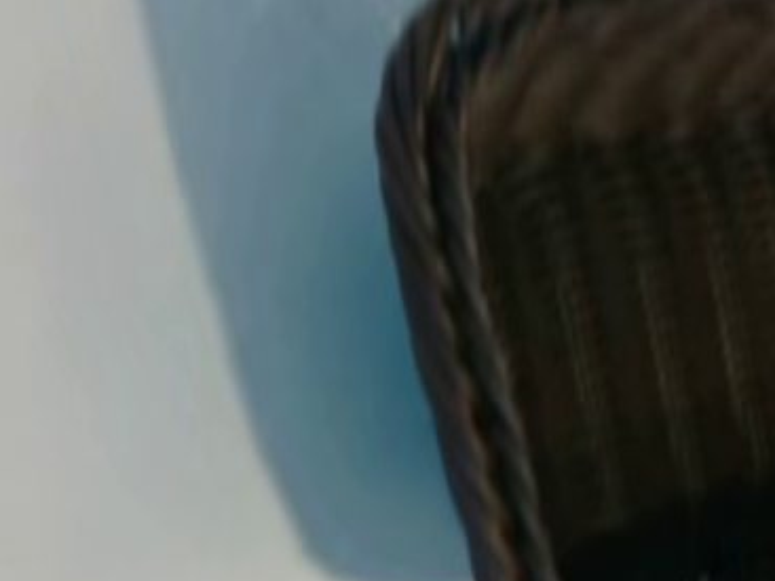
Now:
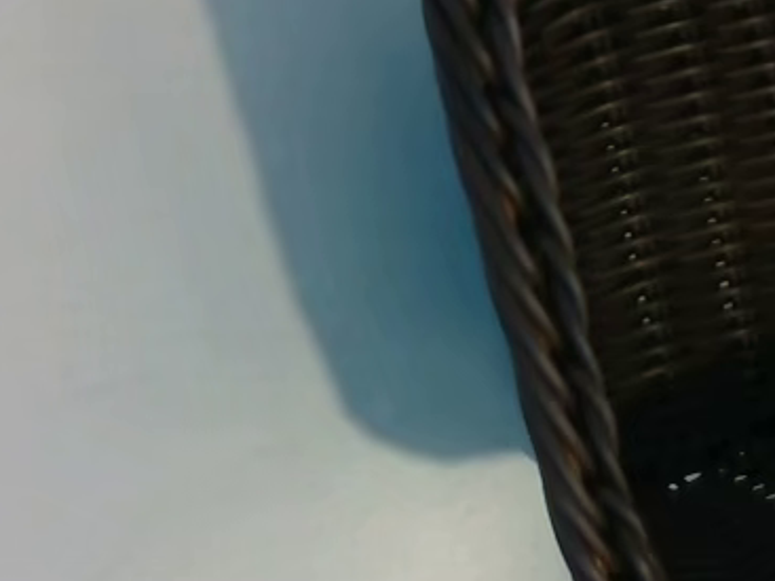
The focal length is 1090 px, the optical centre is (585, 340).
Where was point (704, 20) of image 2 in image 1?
[653, 197]
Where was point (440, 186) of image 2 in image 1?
[408, 346]
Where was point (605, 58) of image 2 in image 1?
[561, 233]
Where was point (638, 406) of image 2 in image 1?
[593, 551]
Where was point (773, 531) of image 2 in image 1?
out of view
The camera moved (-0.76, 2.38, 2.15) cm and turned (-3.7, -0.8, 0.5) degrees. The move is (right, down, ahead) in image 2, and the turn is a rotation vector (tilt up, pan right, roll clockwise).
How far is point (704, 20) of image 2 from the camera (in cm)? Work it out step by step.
Match in image 1: (653, 197)
Lens distortion: small
Corrected for the turn = (653, 197) rotated by (3.7, 0.8, -0.5) degrees = (668, 124)
Shift in y = 124 - 20 = 104 px
Pixels from centre = 124 - 340 = -216 px
Depth = (focal length * move down - pixels from centre * move ahead) / shift = (1090 * 2.38 - (-216) * 2.15) / 104 = (2594.2 - (-464.4)) / 104 = 3058.6 / 104 = 29.4 cm
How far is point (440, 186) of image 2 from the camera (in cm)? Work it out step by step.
Match in image 1: (408, 346)
Lens distortion: small
Corrected for the turn = (408, 346) rotated by (3.7, 0.8, -0.5) degrees = (423, 277)
Shift in y = 277 - 186 = 91 px
Pixels from centre = 277 - 340 = -63 px
Depth = (focal length * move down - pixels from centre * move ahead) / shift = (1090 * 2.38 - (-63) * 2.15) / 91 = (2594.2 - (-135.45)) / 91 = 2729.65 / 91 = 30.0 cm
